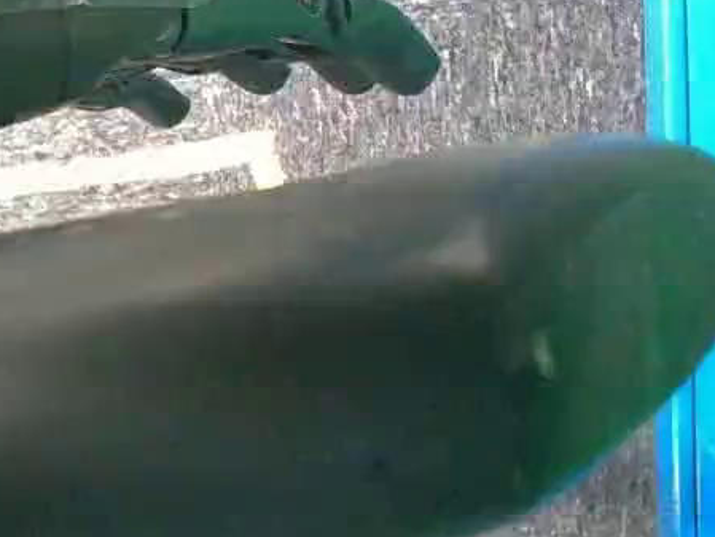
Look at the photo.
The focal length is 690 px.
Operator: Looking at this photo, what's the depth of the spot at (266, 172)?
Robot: ~22.4 inches
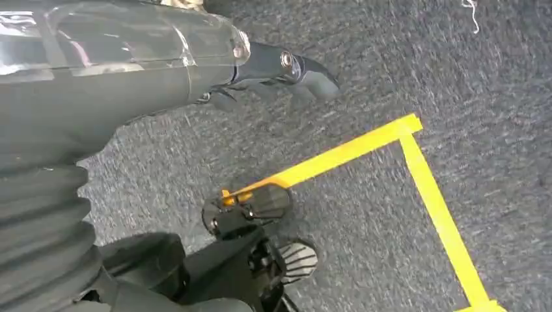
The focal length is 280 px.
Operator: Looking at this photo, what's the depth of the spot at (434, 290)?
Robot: ~23.1 inches
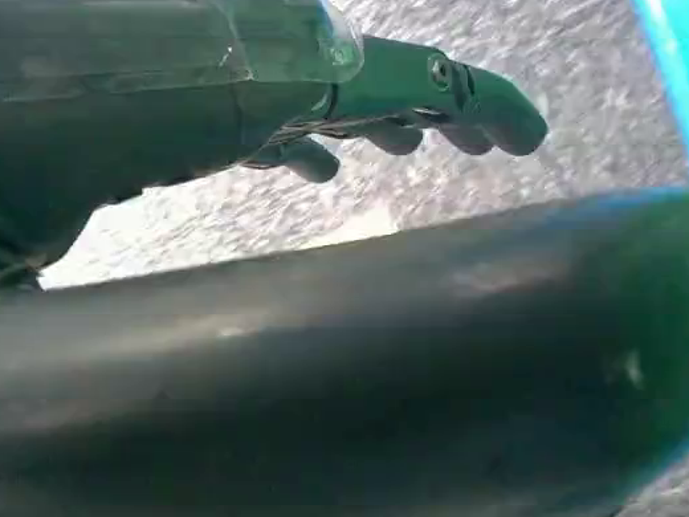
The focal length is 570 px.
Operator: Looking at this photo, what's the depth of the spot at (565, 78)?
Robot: ~19.8 inches
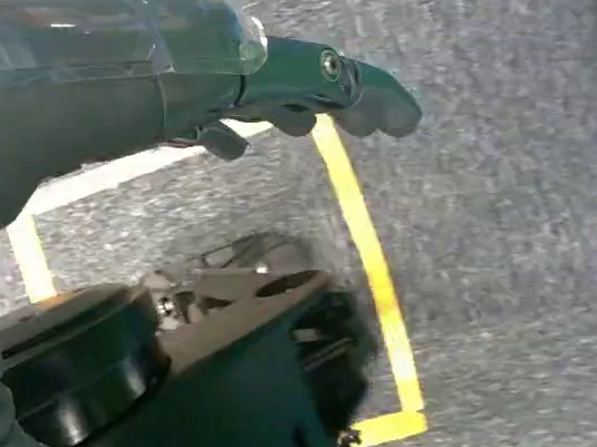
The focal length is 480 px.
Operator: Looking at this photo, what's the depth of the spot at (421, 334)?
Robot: ~23.8 inches
